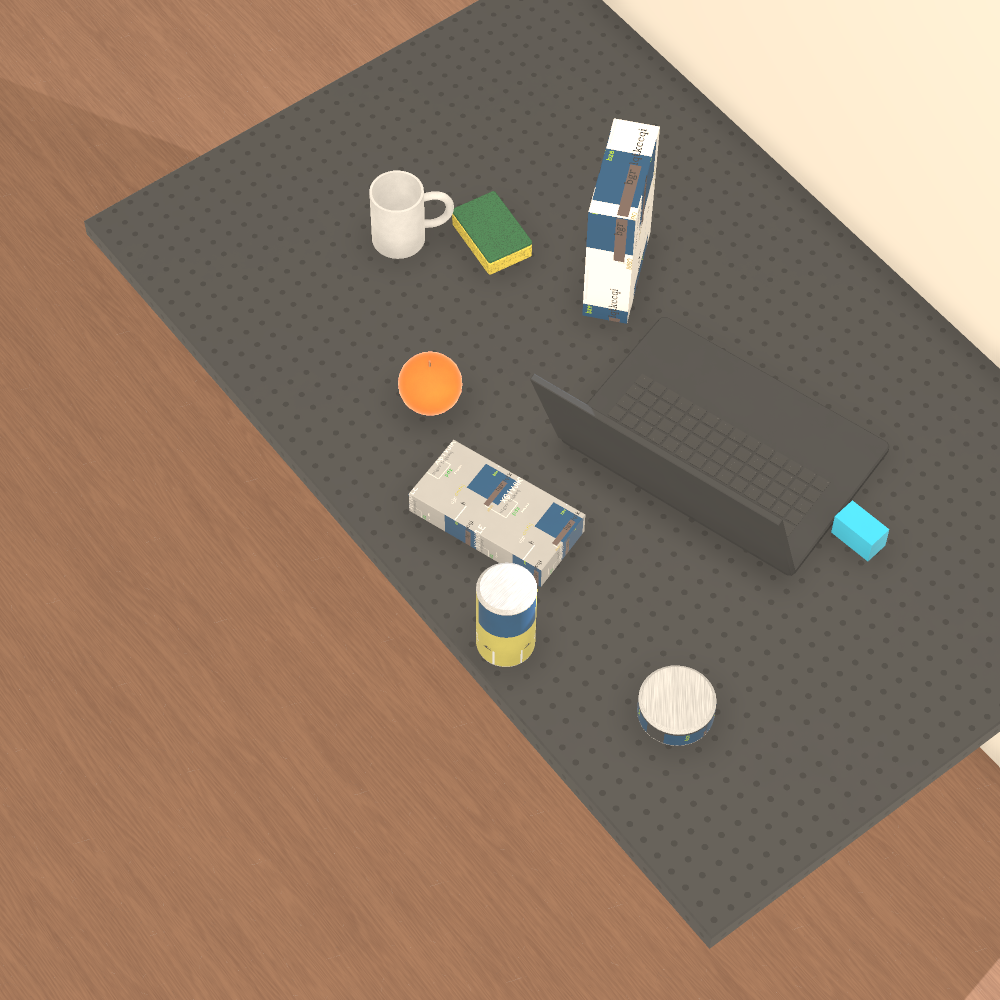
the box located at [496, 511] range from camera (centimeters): 287
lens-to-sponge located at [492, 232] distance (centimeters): 310
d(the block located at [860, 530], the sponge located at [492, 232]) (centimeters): 60
